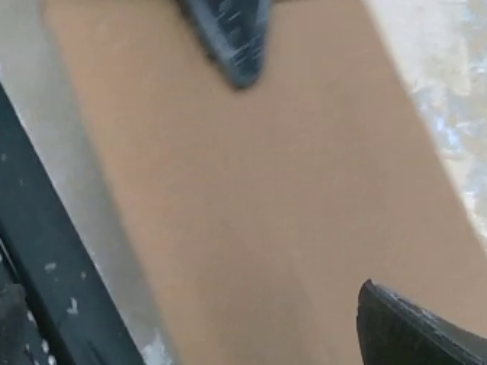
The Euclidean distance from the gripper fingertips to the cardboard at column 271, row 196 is 2.0 inches.
